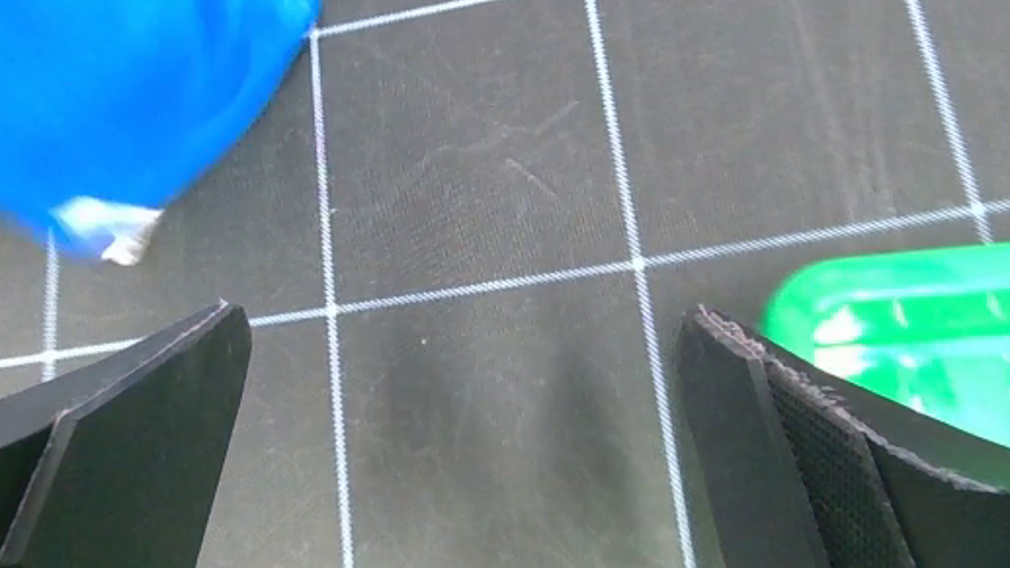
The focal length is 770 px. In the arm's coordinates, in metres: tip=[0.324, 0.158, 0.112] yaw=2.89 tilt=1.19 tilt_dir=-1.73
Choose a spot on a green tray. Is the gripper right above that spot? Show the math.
Green tray: pixel (975, 334)
Spot straight below the gripper: (530, 390)
Error right in the image ≈ 0.128 m
Error up in the image ≈ 0.012 m
Image right, in the arm's axes = (cos(yaw), sin(yaw)) = (cos(2.89), sin(2.89)) = (-0.969, 0.249)
Image up, in the arm's axes = (-sin(yaw), cos(yaw)) = (-0.249, -0.969)
Move = error right * image right + error up * image up = 0.128 * (-0.969, 0.249) + 0.012 * (-0.249, -0.969) = (-0.127, 0.020) m
Goal = tip + move = (0.324, 0.158) + (-0.127, 0.020) = (0.197, 0.178) m
Length of the move = sqrt((-0.127)^2 + 0.020^2) = 0.129 m
Lined up (within 0.02 m)? 0.129 >= 0.02, so no
